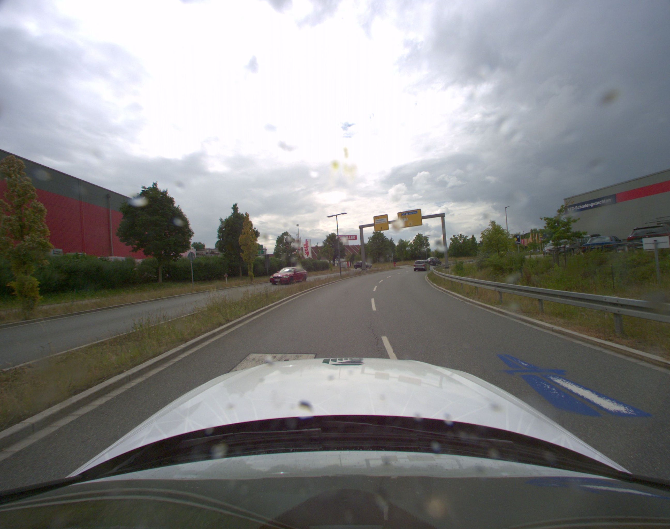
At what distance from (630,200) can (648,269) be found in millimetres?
21793

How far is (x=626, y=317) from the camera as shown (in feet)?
17.5

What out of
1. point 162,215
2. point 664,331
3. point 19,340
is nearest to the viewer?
point 664,331

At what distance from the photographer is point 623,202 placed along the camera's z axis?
89.5 ft

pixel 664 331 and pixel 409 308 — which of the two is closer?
pixel 664 331

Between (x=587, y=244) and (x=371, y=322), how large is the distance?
20881 mm

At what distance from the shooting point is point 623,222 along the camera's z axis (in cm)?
2735

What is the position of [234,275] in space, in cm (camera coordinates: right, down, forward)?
(-1493, 180, 3565)

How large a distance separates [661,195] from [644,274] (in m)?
20.7

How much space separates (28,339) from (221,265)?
24.9m

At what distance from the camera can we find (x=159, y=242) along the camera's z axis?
21093mm

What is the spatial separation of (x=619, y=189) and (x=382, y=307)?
35.9 metres

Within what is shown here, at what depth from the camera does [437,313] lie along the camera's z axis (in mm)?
7485

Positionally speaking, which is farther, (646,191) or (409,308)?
(646,191)

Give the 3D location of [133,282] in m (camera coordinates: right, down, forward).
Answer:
(-18.60, 1.77, 22.63)

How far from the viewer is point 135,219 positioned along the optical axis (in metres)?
20.7

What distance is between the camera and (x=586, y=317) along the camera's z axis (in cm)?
642

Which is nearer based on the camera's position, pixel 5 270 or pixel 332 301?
pixel 332 301

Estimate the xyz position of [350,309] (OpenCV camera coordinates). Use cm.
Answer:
(38, 154, 848)

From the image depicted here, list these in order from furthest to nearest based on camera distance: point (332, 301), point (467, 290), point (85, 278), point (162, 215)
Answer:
point (162, 215) > point (85, 278) > point (467, 290) > point (332, 301)

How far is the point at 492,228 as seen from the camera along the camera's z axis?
91.7 ft

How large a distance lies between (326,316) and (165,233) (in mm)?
21490

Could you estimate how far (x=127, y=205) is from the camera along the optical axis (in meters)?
20.6
